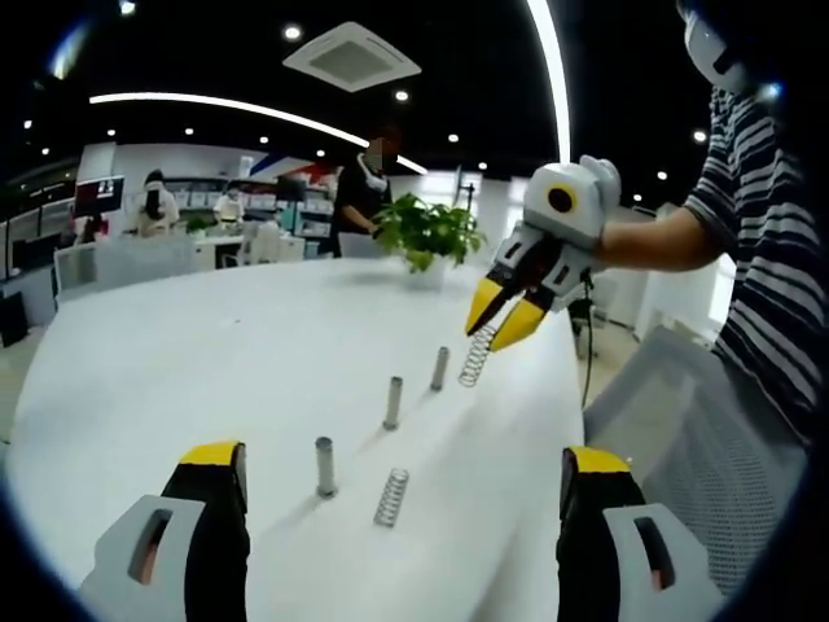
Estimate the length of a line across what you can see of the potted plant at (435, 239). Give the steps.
Real span ≈ 32.1 cm
Opposite edges: (396, 200), (460, 263)
Span in pixels = √((460 - 396)² + (263 - 200)²) = 90 px
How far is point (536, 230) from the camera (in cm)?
23.0
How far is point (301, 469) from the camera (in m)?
0.19
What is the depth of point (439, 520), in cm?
16.5
